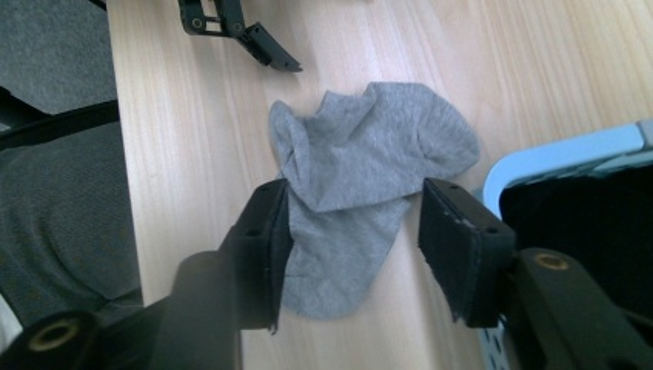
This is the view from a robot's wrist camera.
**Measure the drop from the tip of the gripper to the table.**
108 mm

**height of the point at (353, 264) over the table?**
20 mm

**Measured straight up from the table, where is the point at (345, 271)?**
20 mm

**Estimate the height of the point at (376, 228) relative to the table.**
20 mm

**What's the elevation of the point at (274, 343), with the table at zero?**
0 mm

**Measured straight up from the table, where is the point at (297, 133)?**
22 mm

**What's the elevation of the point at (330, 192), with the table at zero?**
28 mm

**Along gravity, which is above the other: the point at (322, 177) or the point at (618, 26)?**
The point at (322, 177)

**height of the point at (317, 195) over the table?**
31 mm

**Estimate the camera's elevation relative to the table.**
221 mm

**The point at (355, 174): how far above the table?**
19 mm

